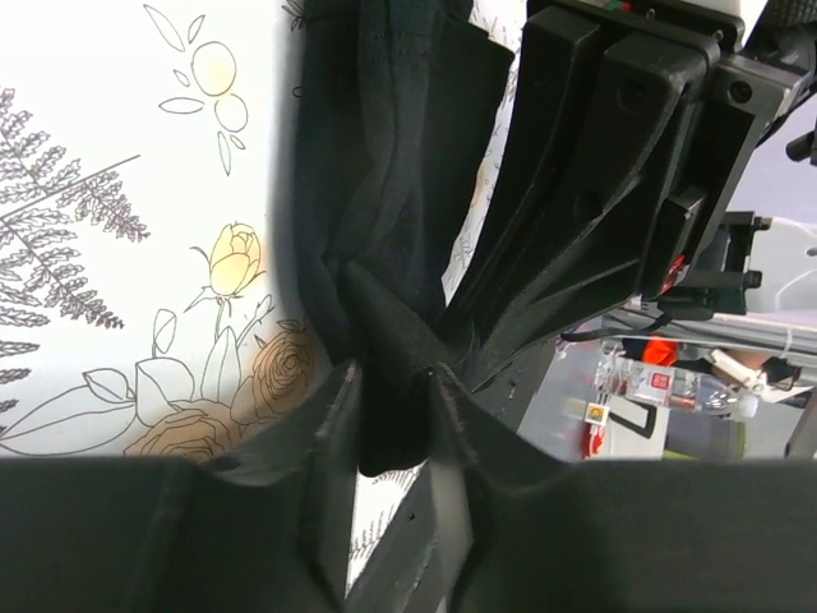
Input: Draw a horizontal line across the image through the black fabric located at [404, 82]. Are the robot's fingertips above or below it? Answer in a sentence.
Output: The robot's fingertips appear below the black fabric located at [404, 82] in the image.
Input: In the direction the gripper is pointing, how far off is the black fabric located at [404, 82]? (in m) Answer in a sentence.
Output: The forward offset of the black fabric located at [404, 82] from the gripper's fingertips along the approach axis is 0.070 m.
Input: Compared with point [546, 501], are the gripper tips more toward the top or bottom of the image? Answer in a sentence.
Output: The gripper tips are nearer the top of the image than point [546, 501].
